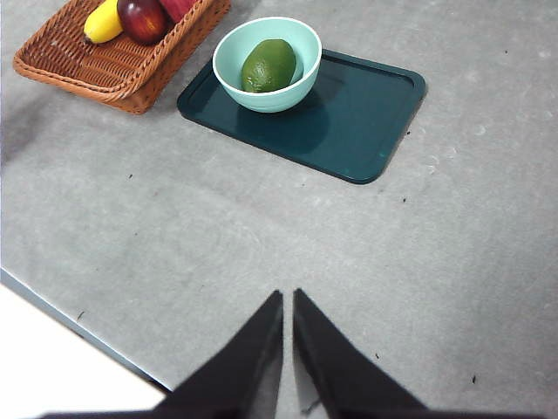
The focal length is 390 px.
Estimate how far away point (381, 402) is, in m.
0.067
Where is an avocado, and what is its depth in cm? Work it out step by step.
Position in the image: (268, 64)
Opposite edges: (242, 65), (296, 65)
Apparent size = 296 − 242 = 54 px
Physical size ≈ 6.2 cm
Depth = focal length × physical size / apparent size = 390 × 6.2 / 54 = 44.8 cm
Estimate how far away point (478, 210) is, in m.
0.379
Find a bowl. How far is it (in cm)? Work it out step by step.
Position in the image: (302, 39)
Opposite edges: (212, 56), (318, 71)
Apparent size = √((318 − 212)² + (71 − 56)²) = 107 px
Physical size ≈ 12.0 cm
Depth = focal length × physical size / apparent size = 390 × 12.0 / 107 = 43.7 cm
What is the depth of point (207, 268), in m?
0.382
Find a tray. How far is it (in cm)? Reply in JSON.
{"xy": [366, 113], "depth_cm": 45.0}
